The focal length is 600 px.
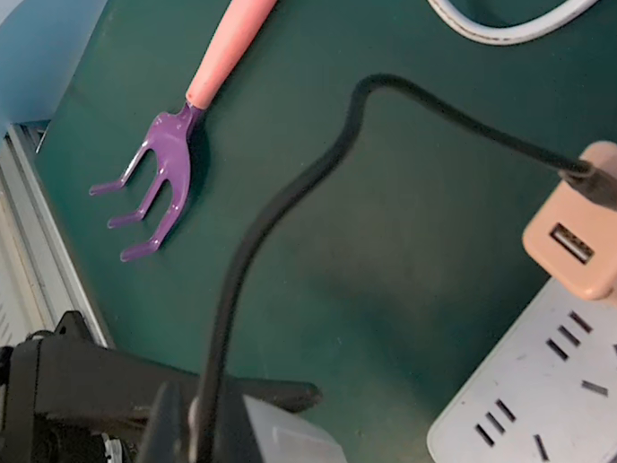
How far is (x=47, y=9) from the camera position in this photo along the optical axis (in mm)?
506

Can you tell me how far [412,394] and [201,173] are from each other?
178mm

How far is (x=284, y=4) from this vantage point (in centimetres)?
36.6

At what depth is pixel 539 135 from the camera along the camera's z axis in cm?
28.0

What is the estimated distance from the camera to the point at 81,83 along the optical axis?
505 millimetres

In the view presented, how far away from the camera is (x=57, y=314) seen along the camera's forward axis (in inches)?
19.41

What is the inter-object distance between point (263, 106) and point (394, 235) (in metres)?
0.112

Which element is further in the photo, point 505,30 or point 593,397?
point 505,30

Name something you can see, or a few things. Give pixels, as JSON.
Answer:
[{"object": "black cable", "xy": [234, 275]}]

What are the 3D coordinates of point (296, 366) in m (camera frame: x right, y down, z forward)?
(-0.010, 0.063, 0.351)

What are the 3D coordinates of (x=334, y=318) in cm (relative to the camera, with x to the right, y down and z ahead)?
(1.0, 3.8, 33.7)

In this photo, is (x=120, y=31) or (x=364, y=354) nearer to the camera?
(x=364, y=354)

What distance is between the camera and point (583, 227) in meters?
0.202

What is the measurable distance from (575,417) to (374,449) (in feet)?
0.339

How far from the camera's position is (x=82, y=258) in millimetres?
483

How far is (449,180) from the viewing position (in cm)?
30.2

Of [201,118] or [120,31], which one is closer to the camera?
[201,118]

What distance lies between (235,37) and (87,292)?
0.232m
